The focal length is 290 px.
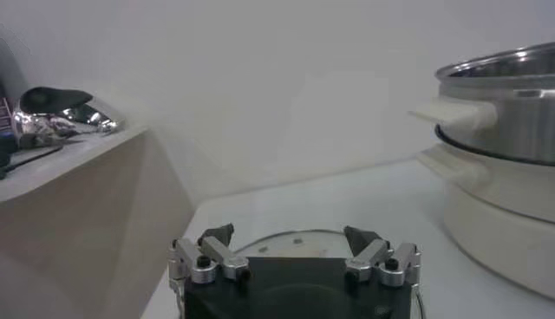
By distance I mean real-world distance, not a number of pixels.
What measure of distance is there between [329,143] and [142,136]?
16.57 inches

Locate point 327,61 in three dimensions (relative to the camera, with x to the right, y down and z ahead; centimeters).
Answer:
(9.9, -20.0, 58.0)

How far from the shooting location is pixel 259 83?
59.7 cm

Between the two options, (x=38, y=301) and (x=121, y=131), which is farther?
(x=38, y=301)

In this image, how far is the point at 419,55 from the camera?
22.59 inches

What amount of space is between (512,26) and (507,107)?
0.461m

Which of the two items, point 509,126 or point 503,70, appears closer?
point 509,126

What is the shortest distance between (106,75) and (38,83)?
0.151m

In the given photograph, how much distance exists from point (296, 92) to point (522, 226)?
0.438 m

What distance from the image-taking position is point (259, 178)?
0.670 meters

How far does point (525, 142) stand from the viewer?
0.239 meters

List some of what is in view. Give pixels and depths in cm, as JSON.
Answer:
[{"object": "steamer", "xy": [511, 104], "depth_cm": 23.9}]

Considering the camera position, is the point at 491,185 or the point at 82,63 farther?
the point at 82,63

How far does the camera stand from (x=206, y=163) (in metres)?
0.659

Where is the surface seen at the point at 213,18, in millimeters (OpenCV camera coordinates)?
(-127, -277, 555)

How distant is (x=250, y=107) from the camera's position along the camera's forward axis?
614mm

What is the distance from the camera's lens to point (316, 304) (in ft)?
0.400

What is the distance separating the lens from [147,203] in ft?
2.281
